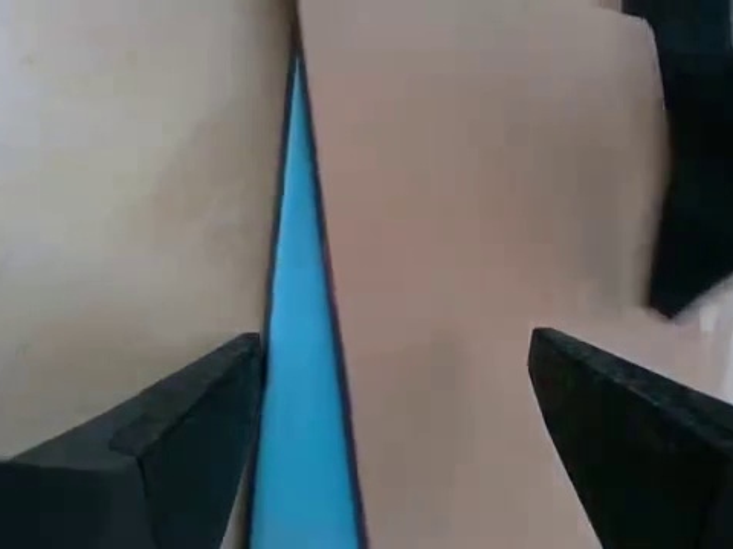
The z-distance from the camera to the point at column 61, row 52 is ten centimetres.
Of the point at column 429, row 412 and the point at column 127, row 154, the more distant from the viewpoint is the point at column 429, row 412.
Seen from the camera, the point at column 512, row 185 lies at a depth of sixteen centimetres.
